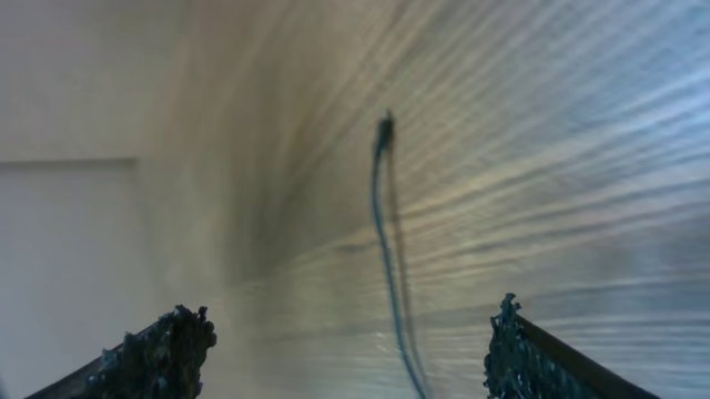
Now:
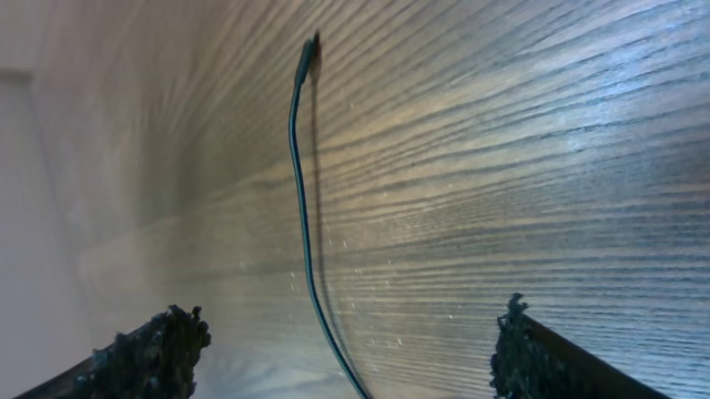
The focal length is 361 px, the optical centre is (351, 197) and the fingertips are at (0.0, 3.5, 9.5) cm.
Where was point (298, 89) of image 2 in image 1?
[375, 161]
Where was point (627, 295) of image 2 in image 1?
out of view
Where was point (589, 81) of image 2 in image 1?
[674, 140]
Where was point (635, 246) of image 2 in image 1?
out of view
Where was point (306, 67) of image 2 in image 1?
[381, 142]
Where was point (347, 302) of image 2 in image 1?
[439, 363]
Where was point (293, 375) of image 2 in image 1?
out of view
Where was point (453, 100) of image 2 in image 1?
[529, 165]
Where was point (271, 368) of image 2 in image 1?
out of view
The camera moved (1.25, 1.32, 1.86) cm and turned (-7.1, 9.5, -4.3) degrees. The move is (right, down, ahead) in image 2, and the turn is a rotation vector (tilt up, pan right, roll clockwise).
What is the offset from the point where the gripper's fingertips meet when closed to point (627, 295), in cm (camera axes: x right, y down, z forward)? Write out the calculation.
Match in image 1: out of view, so can't triangulate
Depth ≈ 14.2 cm
Right of the camera ≈ 11.0 cm
Down from the camera ≈ 3.9 cm
From the fingertips = (right, down, depth) − fingertips = (11.0, 3.9, 14.2) − (0.0, 3.5, 9.5) = (11.0, 0.4, 4.7) cm
Between the fingers? no
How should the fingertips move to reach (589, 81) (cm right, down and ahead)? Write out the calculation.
Match in image 1: (674, 140)
Lens distortion: small
With the camera's turn undone = (674, 140) rotated by (7.1, -9.5, 4.3) degrees = (589, 123)
Disparity in y = 123 − 81 = 42 px
Pixels from centre = 123 − 197 = -74 px
Depth = (focal length × move down − pixels from centre × move ahead) ÷ disparity = (361 × 1.32 − (-74) × 1.86) ÷ 42 = (476.52 − (-137.64)) ÷ 42 = 614.16 ÷ 42 = 14.6 cm
Right of the camera = (x − centre x) × depth ÷ focal length = (589 − 351) × 14.6 ÷ 361 = 9.6 cm
Down from the camera = (y − centre y) × depth ÷ focal length = (81 − 197) × 14.6 ÷ 361 = -4.7 cm
From the fingertips = (right, down, depth) − fingertips = (9.6, -4.7, 14.6) − (0.0, 3.5, 9.5) = (9.6, -8.2, 5.1) cm
Between the fingers? no
